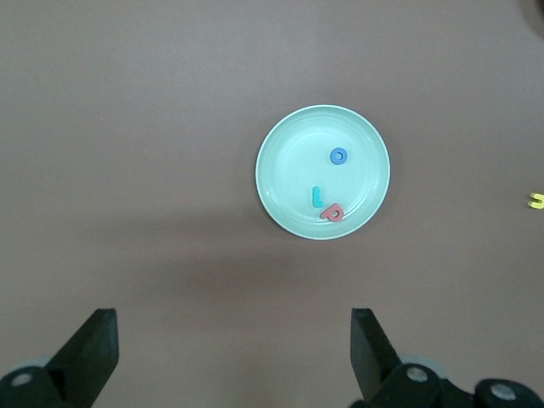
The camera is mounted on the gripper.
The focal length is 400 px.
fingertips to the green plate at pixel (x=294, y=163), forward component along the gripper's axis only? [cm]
about 42.9 centimeters
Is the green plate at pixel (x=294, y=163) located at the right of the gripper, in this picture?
yes
